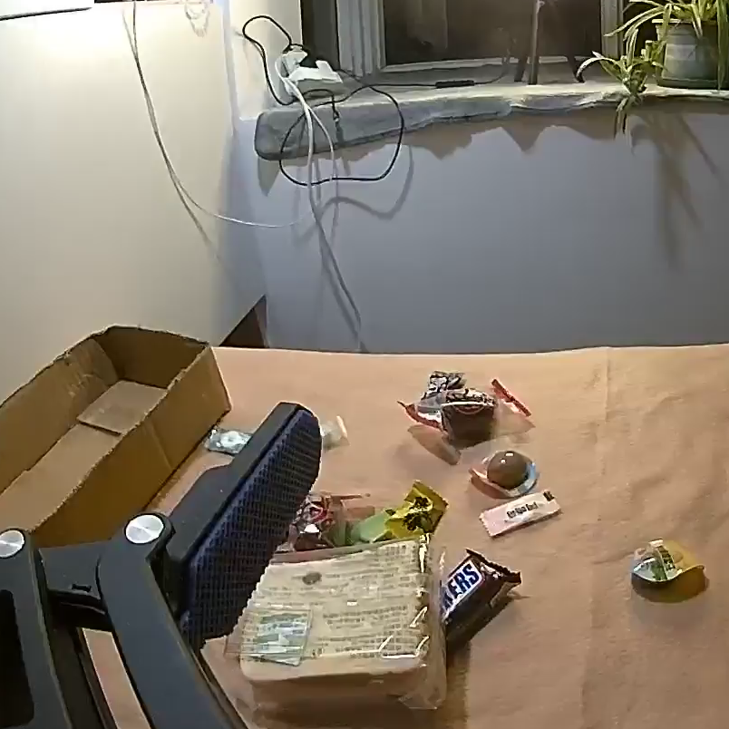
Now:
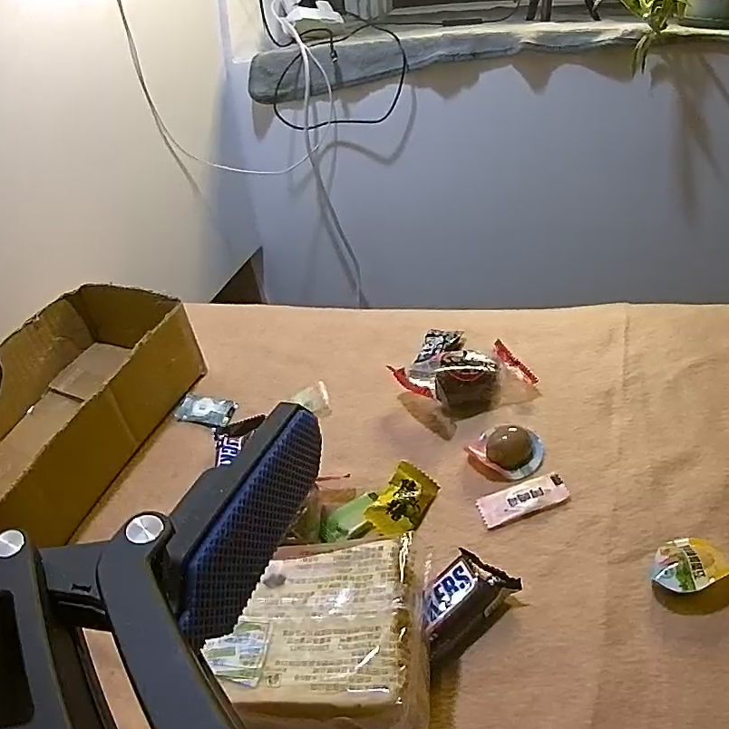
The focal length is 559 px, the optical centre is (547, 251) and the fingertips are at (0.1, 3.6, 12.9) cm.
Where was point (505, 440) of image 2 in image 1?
[503, 463]
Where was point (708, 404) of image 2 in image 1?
[682, 432]
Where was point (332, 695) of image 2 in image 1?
[366, 665]
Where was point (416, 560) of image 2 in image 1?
[433, 557]
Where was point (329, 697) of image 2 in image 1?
[364, 667]
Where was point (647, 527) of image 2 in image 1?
[627, 533]
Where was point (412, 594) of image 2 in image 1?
[431, 581]
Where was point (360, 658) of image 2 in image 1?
[390, 632]
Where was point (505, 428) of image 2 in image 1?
[503, 454]
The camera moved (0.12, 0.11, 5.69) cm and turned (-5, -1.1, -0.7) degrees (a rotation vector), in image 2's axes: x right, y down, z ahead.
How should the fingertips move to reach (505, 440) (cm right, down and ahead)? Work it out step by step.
Same point in image 1: (503, 463)
Lens distortion: too large to triangulate
Estimated depth ≈ 30.9 cm
Right of the camera ≈ -2.4 cm
Down from the camera ≈ 10.9 cm
From the fingertips = (right, down, depth) − fingertips = (-2.4, 10.9, 30.9) − (0.1, 3.6, 12.9) = (-2.5, 7.3, 18.0) cm
Is that point where the fingertips would close? no
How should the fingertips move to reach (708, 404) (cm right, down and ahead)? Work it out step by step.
Same point in image 1: (682, 432)
Lens distortion: too large to triangulate
Estimated depth ≈ 34.1 cm
Right of the camera ≈ 10.4 cm
Down from the camera ≈ 9.9 cm
From the fingertips = (right, down, depth) − fingertips = (10.4, 9.9, 34.1) − (0.1, 3.6, 12.9) = (10.3, 6.3, 21.2) cm
Is that point where the fingertips would close? no
